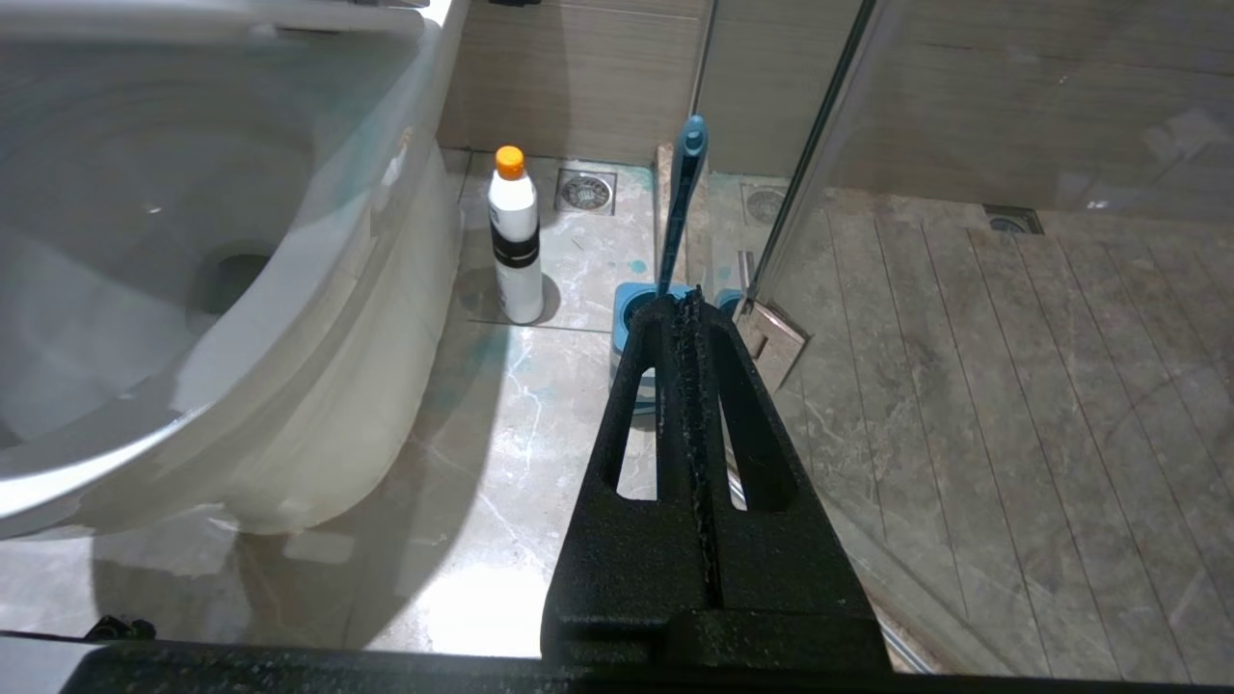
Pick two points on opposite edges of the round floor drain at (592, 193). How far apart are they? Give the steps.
Physical span ≈ 8.3 cm
Edge pixels: (562, 193), (610, 193)
Span in pixels = 610 - 562 = 48 px
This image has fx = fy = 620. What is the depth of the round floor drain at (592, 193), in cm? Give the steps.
Depth = focal length · physical span / span in pixels = 620 · 8.3 / 48 = 107.2 cm
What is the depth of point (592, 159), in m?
1.101
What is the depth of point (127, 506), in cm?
37.7
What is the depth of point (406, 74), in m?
0.553
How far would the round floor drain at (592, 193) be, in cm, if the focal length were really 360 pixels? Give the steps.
Depth = focal length · physical span / span in pixels = 360 · 8.3 / 48 = 62.3 cm
